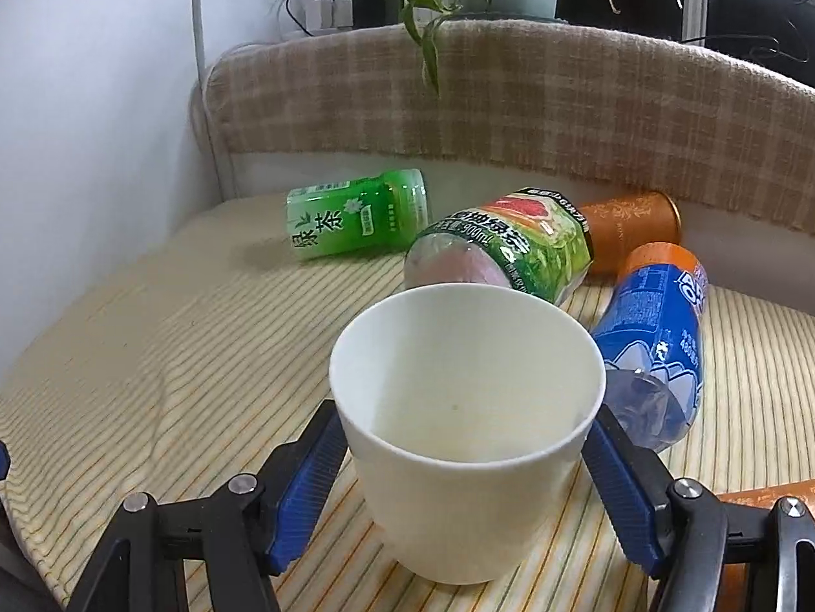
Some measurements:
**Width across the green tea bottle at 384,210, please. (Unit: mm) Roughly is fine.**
About 59 millimetres.

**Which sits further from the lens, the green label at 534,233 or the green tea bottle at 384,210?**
The green tea bottle is more distant.

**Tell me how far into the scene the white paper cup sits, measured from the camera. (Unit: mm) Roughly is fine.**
About 146 millimetres from the camera.

